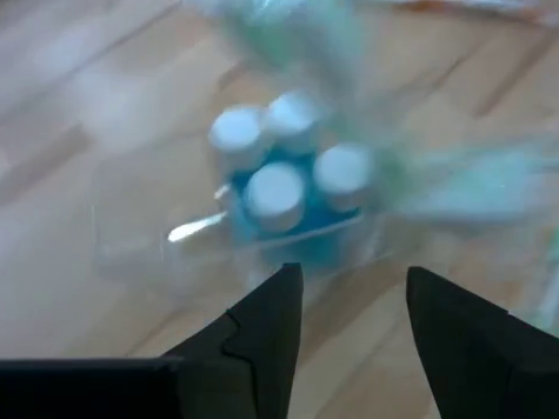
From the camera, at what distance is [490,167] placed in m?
0.253

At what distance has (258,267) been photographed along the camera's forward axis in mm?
241

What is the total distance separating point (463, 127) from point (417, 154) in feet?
0.142

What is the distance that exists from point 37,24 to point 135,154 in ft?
0.565

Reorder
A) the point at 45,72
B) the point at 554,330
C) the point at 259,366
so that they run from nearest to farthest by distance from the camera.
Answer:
the point at 259,366, the point at 554,330, the point at 45,72

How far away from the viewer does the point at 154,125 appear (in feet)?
0.967

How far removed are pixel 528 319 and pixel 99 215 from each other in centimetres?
28.0

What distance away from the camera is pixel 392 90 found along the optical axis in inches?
11.33

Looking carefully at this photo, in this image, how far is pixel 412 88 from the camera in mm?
287

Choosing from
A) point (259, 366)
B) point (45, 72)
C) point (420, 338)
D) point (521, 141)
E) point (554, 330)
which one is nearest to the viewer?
point (259, 366)

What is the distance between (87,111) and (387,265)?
0.820ft

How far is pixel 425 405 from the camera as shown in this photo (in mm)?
199

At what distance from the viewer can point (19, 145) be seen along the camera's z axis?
0.979 ft

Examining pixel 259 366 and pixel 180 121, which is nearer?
pixel 259 366

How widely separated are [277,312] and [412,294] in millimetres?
40

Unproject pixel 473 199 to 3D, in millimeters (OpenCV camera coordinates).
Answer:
(131, -7, 244)

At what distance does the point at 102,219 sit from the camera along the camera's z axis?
0.267 meters

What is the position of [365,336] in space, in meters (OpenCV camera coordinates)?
(0.050, 0.074, 0.217)

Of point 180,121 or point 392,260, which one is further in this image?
point 180,121

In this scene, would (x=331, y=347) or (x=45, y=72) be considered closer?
(x=331, y=347)

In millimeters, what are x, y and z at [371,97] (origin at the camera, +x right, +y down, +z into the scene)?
(71, -86, 287)

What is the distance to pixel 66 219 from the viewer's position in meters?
0.270

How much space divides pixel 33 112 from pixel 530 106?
1.242ft
